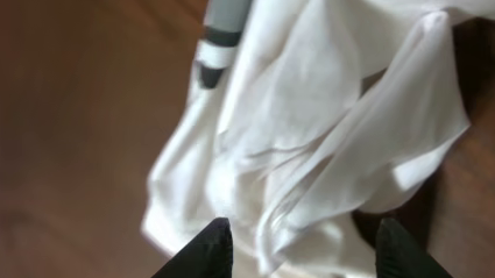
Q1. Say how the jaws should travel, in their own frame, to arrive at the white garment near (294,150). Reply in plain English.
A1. Go 4 mm to the left, 4 mm up and 42 mm forward.

